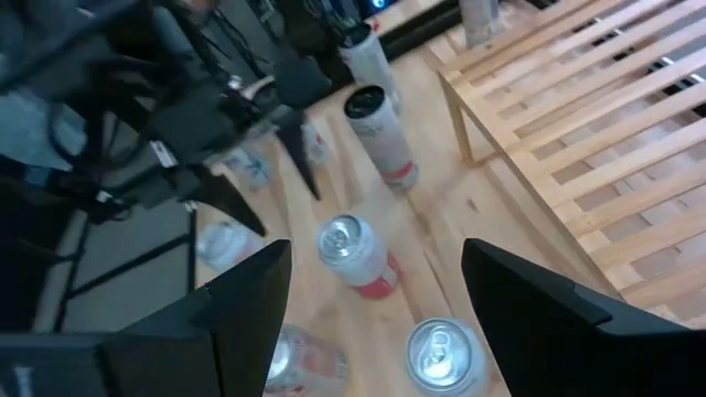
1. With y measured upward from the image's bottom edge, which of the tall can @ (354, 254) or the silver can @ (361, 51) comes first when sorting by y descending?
the silver can
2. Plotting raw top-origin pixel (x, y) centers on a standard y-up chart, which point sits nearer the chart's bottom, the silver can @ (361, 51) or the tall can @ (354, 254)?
the silver can
